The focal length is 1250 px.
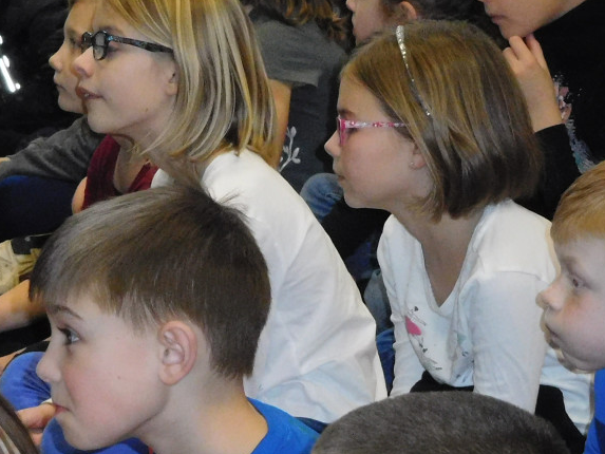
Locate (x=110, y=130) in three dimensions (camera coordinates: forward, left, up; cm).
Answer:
(232, 36, 18)

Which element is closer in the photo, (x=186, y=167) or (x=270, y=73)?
(x=186, y=167)

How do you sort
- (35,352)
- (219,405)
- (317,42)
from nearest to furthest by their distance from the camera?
(219,405), (35,352), (317,42)

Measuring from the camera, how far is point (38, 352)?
2.38m

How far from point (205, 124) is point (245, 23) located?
0.74 ft

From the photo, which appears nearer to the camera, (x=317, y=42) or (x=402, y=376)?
(x=402, y=376)

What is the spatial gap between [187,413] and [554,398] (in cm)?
74

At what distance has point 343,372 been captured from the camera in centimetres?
204

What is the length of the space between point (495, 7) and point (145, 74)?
2.34 feet

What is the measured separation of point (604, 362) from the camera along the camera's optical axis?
62.6 inches

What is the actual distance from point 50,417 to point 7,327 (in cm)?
56

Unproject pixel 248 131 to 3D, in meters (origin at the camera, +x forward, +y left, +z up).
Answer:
(2.25, 0.10, 0.17)

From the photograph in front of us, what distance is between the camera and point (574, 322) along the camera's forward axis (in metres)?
1.58

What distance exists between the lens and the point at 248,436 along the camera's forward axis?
153 cm

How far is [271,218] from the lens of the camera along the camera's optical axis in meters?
2.03

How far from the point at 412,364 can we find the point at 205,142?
0.53 m

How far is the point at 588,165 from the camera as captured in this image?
2.41m

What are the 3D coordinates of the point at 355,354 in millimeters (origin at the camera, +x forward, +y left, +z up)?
(2062, -86, -207)

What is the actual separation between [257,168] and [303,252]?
0.61 feet

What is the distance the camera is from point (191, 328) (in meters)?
1.52

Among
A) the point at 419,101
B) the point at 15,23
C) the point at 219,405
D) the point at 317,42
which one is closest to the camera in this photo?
the point at 219,405

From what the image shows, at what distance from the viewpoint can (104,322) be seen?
1.50 meters

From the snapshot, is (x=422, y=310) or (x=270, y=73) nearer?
(x=422, y=310)
